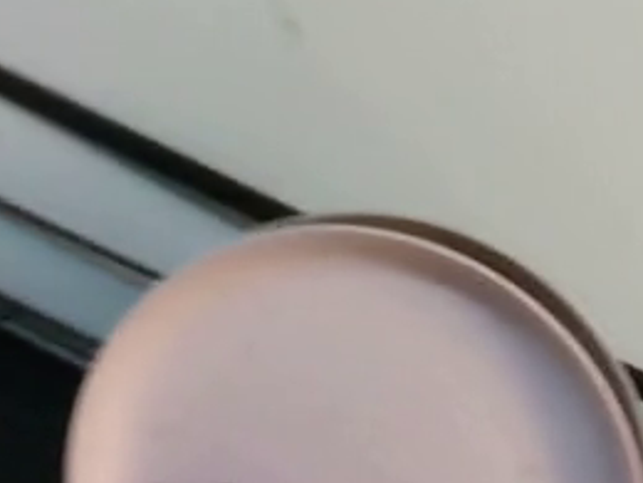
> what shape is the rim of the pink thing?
Its visible rim is a rounded curve, like part of a circle.
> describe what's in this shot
A close-up of a round pink dish-like object in front of a pale flat surface, with dark and light diagonal bands on the left.
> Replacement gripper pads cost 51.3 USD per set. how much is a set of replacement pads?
51.3 USD
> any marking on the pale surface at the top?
a faint smudge
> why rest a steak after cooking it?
so it keeps its juices
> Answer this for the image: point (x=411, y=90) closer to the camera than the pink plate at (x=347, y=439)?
Nope
